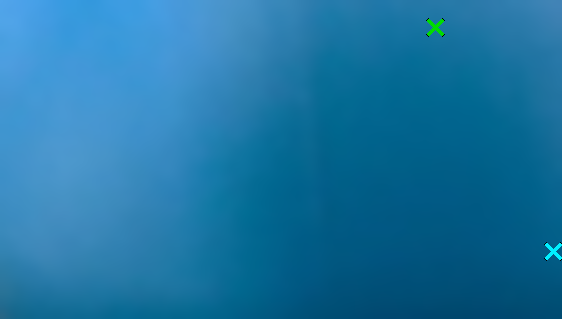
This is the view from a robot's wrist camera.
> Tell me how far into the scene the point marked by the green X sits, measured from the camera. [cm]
3.1cm from the camera.
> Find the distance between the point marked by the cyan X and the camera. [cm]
Close to 3.4cm.
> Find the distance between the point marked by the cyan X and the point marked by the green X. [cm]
They're about 1.2cm apart.
